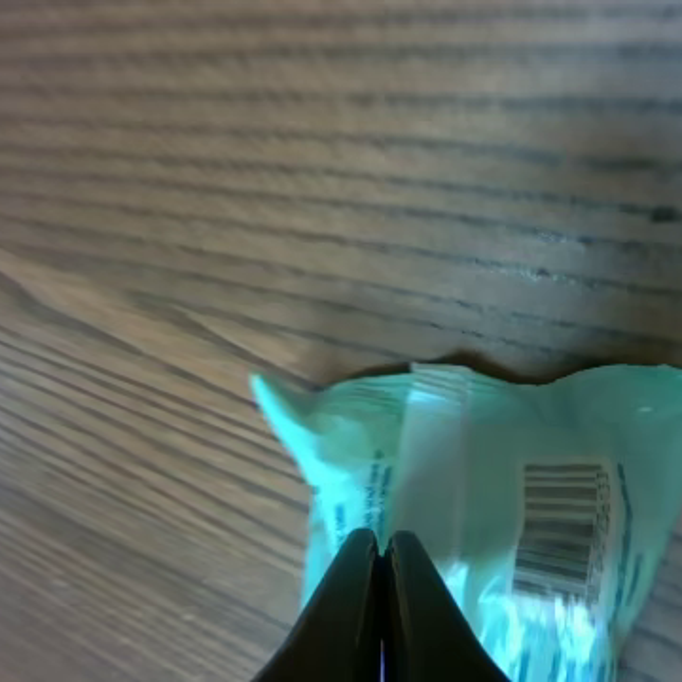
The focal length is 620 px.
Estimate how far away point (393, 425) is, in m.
0.13
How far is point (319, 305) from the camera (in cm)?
14.0
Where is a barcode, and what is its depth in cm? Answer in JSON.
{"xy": [567, 493], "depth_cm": 11.6}
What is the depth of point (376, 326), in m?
0.14
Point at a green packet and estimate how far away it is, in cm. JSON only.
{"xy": [529, 474], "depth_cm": 11.7}
